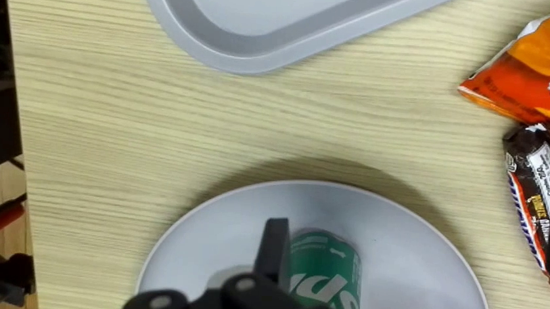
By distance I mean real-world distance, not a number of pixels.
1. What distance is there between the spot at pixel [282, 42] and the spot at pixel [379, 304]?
19.8 centimetres.
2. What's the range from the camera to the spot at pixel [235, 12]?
29.4 centimetres.
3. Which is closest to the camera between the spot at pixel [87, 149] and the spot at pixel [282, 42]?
The spot at pixel [282, 42].
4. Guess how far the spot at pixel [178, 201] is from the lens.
34.7 centimetres.
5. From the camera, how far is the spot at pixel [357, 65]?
29.3 centimetres.
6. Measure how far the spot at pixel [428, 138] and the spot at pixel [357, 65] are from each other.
6.5 centimetres.
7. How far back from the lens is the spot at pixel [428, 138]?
29.9 centimetres.
